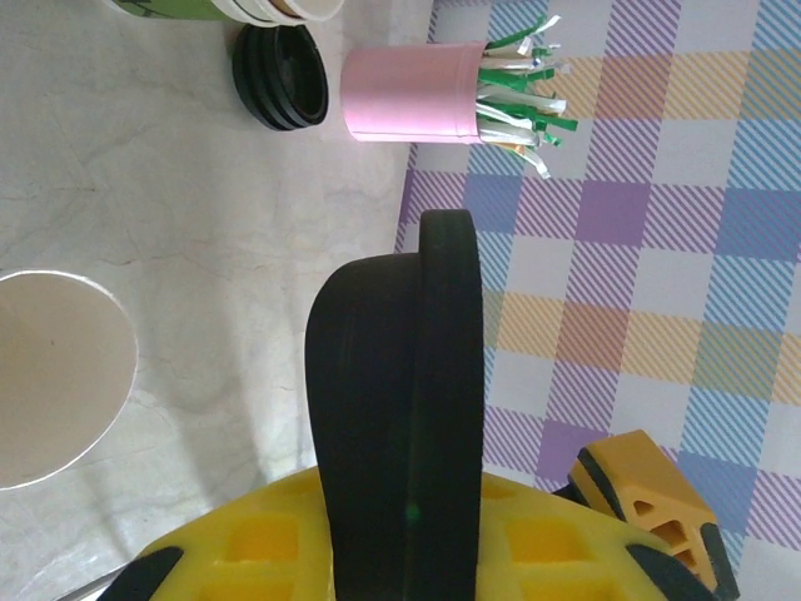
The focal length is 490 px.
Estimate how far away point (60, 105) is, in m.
0.286
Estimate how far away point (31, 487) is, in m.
0.306
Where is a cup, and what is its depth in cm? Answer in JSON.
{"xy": [68, 338], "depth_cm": 23.6}
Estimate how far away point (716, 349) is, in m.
0.638
